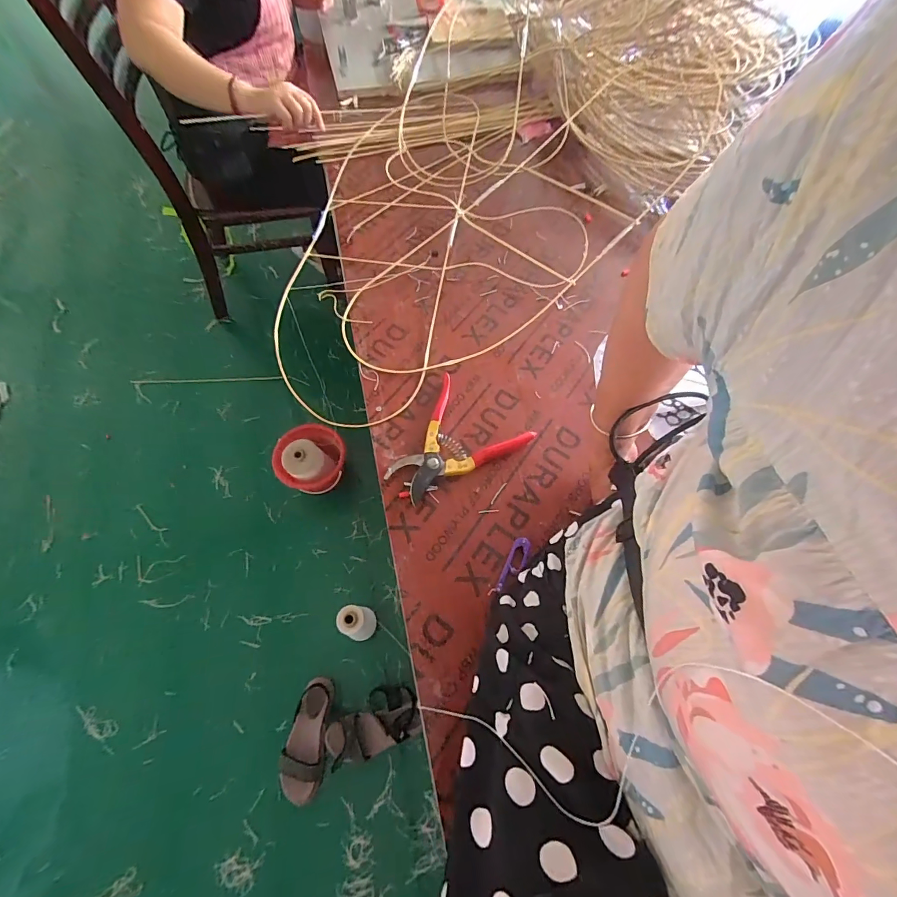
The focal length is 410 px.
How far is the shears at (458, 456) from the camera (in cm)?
55.4
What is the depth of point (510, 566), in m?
0.49
